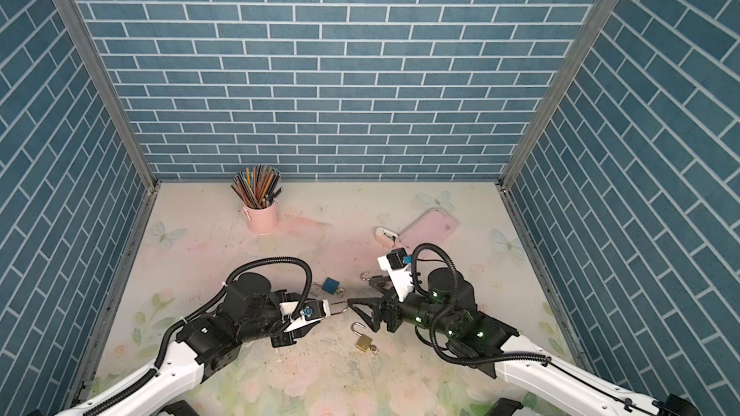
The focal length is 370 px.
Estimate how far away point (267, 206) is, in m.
1.005
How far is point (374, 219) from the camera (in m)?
1.136
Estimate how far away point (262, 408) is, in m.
0.803
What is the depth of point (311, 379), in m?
0.843
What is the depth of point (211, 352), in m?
0.554
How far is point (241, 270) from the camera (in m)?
0.587
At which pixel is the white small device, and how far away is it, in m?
(380, 230), 1.078 m
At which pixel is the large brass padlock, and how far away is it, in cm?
(363, 341), 88.6 cm
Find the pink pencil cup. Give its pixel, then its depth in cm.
(264, 221), 105.6 cm
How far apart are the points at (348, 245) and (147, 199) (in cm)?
68.9
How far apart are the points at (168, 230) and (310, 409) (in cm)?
64.2
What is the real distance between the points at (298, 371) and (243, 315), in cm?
32.3
